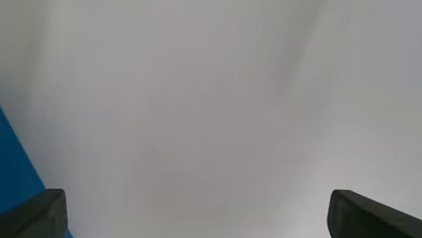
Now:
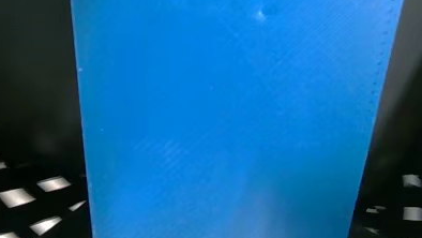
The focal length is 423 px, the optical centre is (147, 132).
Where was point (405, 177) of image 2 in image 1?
out of view
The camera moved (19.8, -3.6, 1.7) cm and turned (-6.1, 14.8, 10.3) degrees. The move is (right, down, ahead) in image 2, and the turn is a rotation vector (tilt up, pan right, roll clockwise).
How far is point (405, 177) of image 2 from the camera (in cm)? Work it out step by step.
Same point in image 1: out of view, so can't triangulate
Depth ≈ 22.6 cm
